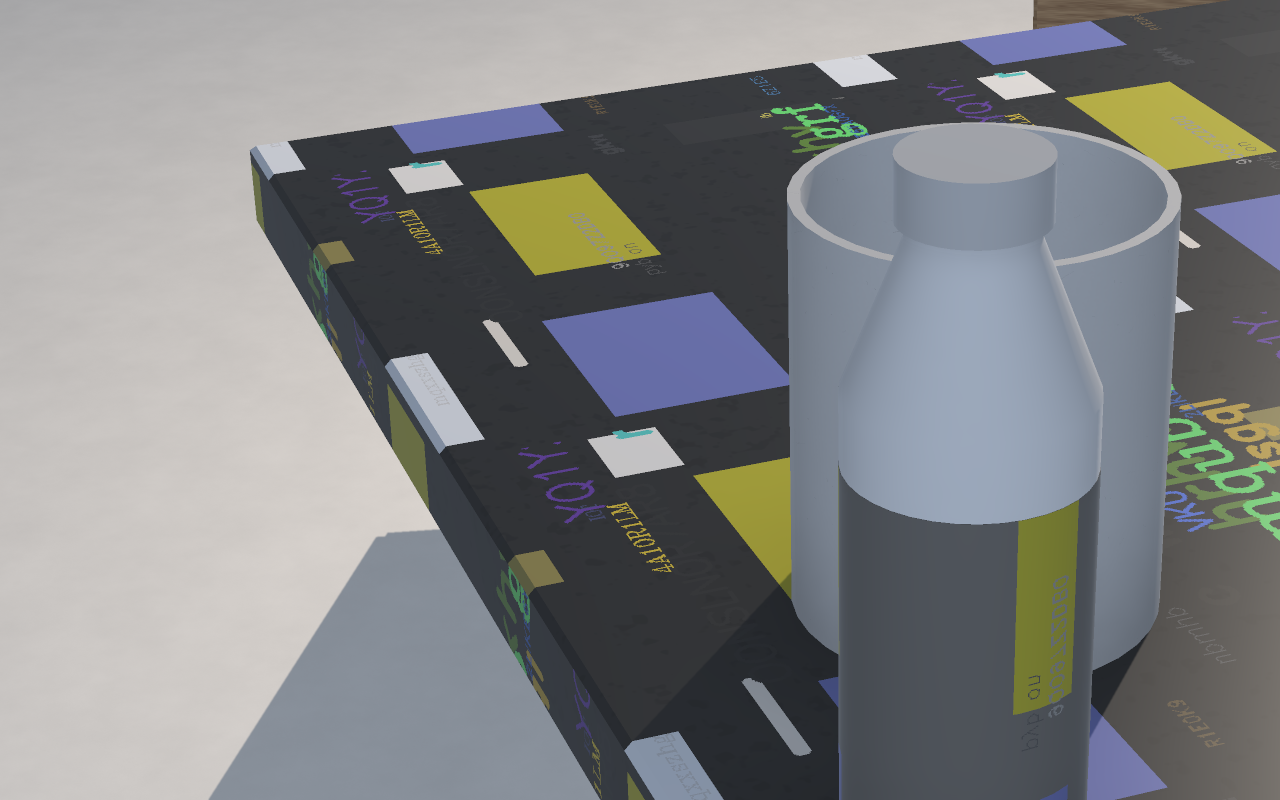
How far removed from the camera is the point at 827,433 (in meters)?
0.647

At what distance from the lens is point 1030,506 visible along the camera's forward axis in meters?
0.530

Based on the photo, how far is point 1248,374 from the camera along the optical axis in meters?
0.795

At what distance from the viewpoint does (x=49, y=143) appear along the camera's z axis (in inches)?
113.55

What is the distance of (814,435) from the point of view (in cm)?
65.2

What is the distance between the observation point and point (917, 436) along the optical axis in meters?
0.525

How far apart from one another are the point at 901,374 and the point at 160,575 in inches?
63.43

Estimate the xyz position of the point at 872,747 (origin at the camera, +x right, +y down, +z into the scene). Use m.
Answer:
(0.046, 0.068, 0.562)

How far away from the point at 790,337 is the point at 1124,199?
0.282 feet

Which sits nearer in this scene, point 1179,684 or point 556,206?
point 1179,684

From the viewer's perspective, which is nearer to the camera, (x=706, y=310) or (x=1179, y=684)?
(x=1179, y=684)

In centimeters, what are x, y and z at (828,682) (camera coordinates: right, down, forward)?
(4.3, 6.5, 65.9)

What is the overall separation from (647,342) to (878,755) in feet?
0.928

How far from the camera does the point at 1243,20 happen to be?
3.485 feet

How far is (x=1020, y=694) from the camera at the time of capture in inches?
21.54

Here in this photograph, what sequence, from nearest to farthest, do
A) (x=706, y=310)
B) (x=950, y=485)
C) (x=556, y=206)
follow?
(x=950, y=485)
(x=706, y=310)
(x=556, y=206)

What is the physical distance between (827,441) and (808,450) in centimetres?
1.0

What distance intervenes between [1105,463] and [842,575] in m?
0.103

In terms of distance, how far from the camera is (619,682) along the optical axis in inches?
26.04

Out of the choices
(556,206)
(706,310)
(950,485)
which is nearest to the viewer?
(950,485)

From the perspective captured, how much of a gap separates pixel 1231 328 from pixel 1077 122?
17.0 cm

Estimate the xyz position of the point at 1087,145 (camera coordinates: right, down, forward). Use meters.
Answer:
(0.105, -0.060, 0.675)
